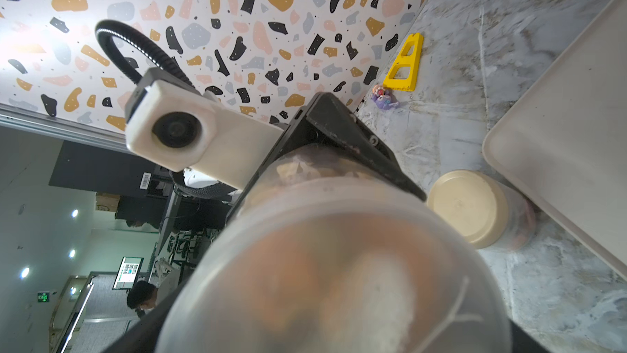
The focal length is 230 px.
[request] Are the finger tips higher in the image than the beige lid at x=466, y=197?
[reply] No.
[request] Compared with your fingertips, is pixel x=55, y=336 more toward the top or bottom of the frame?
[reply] Pixel x=55, y=336 is nearer the bottom of the frame than the fingertips.
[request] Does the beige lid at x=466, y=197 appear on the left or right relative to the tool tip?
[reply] Should be right.
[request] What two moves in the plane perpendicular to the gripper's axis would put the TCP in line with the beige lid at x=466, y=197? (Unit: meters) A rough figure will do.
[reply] You'd move 0.16 meters right and 0.08 meters down.
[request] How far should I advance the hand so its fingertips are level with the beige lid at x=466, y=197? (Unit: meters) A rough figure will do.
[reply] Close to 0.15 meters.
